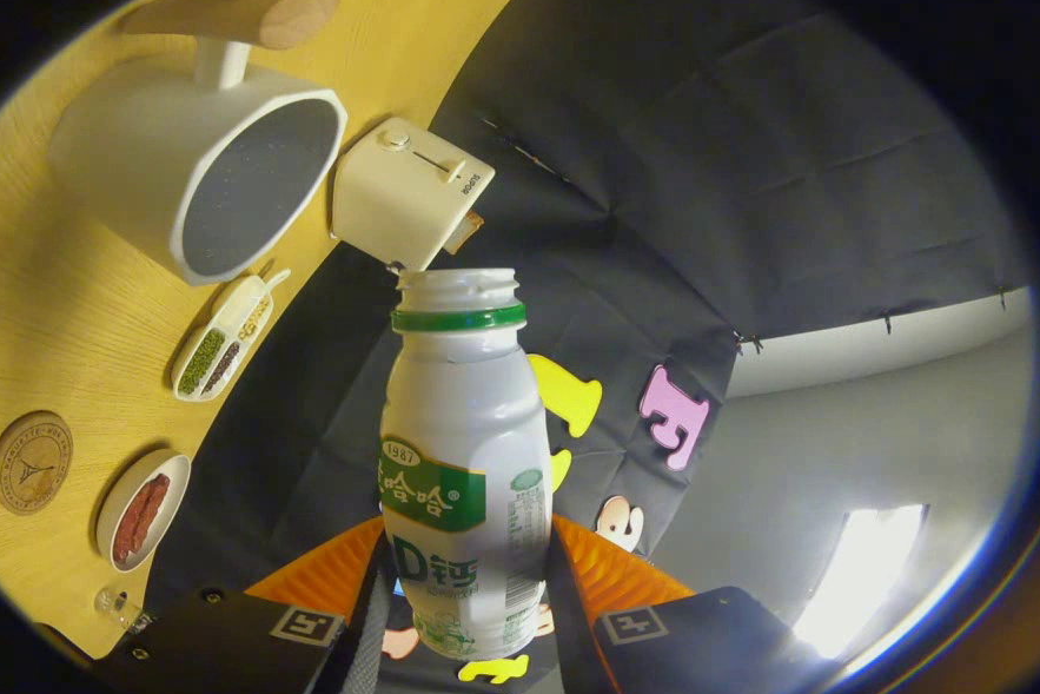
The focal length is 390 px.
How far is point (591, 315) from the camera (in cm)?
116.8
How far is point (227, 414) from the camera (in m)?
0.680
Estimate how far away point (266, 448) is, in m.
0.704
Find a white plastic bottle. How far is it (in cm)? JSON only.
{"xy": [463, 450], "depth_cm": 9.9}
